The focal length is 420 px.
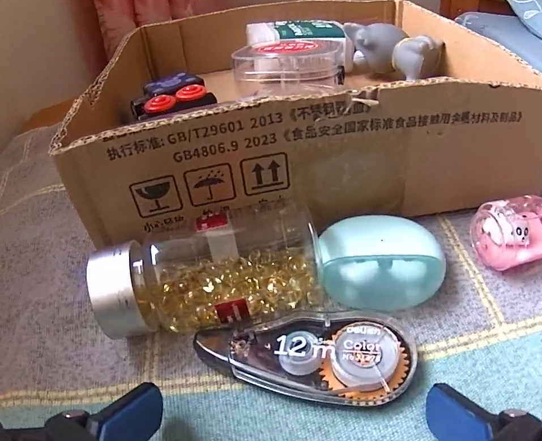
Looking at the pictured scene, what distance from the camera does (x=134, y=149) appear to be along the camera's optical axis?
162mm

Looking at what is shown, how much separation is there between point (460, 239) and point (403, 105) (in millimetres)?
81

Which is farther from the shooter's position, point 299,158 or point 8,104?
point 8,104

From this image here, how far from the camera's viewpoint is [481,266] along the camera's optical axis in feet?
0.624

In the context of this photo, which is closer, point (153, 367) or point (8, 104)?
point (153, 367)

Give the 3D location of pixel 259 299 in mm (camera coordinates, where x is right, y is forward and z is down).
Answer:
(-5, 161, 30)

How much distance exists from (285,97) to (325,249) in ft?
0.217

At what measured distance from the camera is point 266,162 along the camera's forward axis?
0.178 m

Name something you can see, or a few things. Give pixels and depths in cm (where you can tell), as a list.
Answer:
- clear correction tape (315, 360)
- mint green case (385, 260): 17.1 cm
- capsule bottle (209, 274): 15.7 cm

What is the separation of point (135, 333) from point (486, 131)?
7.18 inches

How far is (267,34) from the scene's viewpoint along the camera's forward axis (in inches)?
12.61

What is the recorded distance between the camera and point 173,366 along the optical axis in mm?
165

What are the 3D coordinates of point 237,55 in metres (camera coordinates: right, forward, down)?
(-0.024, 0.274, -0.114)

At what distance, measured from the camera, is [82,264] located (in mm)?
212

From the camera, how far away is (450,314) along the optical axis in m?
0.170

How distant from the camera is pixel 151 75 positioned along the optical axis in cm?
37.2

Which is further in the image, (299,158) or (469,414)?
(299,158)

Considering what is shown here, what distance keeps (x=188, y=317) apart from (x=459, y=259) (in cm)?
13.3
